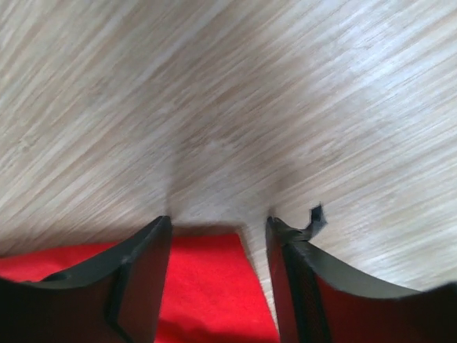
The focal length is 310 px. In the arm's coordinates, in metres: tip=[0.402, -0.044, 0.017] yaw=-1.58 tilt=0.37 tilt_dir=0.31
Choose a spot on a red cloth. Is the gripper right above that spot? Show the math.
Red cloth: at (217, 331)
Spot straight below the gripper: (218, 220)
Offset right in the image ≈ 0.000 m
Offset up in the image ≈ -0.089 m
Image right, in the arm's axes = (cos(yaw), sin(yaw)) = (cos(-1.58), sin(-1.58)) = (-0.009, -1.000)
Image up, in the arm's axes = (-sin(yaw), cos(yaw)) = (1.000, -0.009)
Move = offset right × image right + offset up × image up = 0.000 × (-0.009, -1.000) + (-0.089) × (1.000, -0.009) = (-0.089, 0.001) m
Goal = tip + move = (0.402, -0.044) + (-0.089, 0.001) = (0.313, -0.043) m
Distance to move = √((-0.089)² + 0.001²) = 0.089 m
Lined up (within 0.02 m)? 0.089 ≥ 0.02, so no
